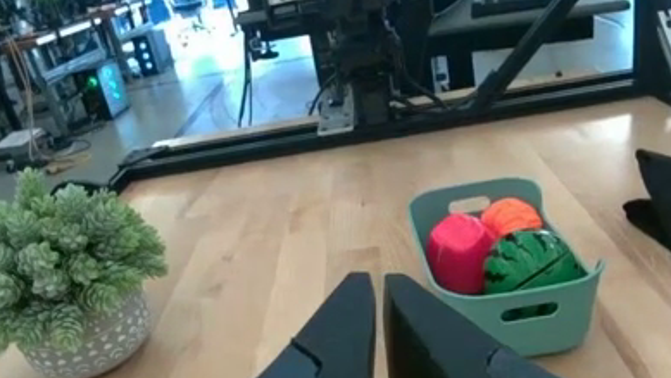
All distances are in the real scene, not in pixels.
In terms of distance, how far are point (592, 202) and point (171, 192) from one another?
0.510 meters

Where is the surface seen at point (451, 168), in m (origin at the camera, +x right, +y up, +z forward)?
(0.133, 0.024, 0.649)

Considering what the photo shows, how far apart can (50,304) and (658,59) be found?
0.747 meters

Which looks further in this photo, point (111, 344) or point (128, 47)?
point (128, 47)

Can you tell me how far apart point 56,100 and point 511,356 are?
4.796m

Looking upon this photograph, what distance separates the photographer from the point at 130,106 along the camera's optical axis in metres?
4.670

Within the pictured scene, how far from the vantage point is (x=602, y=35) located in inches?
42.60

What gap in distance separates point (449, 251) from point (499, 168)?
25.3 cm

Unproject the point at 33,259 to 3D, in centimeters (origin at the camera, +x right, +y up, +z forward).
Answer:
(-18.8, -4.4, 34.3)

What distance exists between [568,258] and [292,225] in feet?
0.993

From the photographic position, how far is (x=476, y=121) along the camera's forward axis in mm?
775

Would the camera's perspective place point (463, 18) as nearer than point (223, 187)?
No

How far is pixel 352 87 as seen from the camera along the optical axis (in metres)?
0.758

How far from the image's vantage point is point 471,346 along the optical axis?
0.243ft

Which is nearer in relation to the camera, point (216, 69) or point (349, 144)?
point (349, 144)

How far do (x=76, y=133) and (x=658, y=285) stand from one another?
4400mm

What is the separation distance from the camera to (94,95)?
450.3 cm

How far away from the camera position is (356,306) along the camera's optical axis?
0.089 meters

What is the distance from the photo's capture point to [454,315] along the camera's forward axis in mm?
86

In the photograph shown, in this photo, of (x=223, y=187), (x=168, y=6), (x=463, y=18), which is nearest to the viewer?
(x=223, y=187)

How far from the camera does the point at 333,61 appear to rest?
0.724 meters

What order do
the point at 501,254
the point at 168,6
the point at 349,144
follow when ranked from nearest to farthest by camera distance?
the point at 501,254 → the point at 349,144 → the point at 168,6

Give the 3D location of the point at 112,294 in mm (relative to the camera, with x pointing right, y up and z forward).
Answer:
(-148, -70, 368)
